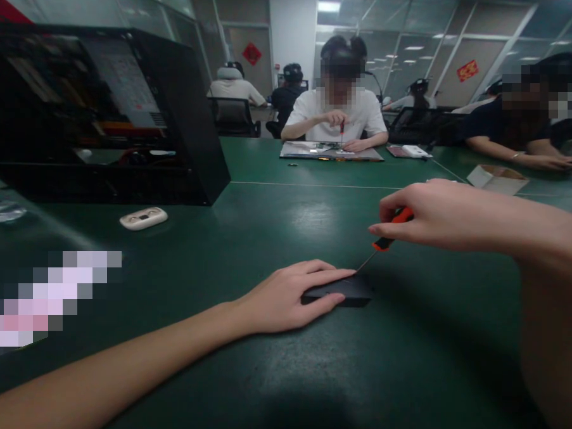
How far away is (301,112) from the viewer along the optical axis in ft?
3.309

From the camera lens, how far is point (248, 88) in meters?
2.256

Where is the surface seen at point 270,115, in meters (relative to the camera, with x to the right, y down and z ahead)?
(-0.170, -1.576, 2.460)

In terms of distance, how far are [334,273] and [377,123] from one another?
3.704ft

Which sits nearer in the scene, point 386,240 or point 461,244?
point 461,244

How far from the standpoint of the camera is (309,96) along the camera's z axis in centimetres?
102.2

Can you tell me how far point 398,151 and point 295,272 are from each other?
2.989 ft

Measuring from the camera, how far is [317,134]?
110.9 centimetres

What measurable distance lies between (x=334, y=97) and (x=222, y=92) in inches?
67.62

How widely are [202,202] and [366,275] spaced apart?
1.396 ft

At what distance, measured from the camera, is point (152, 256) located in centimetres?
39.0

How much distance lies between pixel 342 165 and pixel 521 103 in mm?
953

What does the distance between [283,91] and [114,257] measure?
2.588 metres

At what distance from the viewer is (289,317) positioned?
0.728 feet

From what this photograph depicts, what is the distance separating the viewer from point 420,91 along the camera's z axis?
6.561 feet

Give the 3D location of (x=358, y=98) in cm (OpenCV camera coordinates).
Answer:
(36.6, -76.9, 96.6)

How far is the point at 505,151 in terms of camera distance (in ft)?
2.602

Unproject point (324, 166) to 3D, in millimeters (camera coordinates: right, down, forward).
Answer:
(148, -238, 742)

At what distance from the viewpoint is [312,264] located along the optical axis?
27.9 centimetres
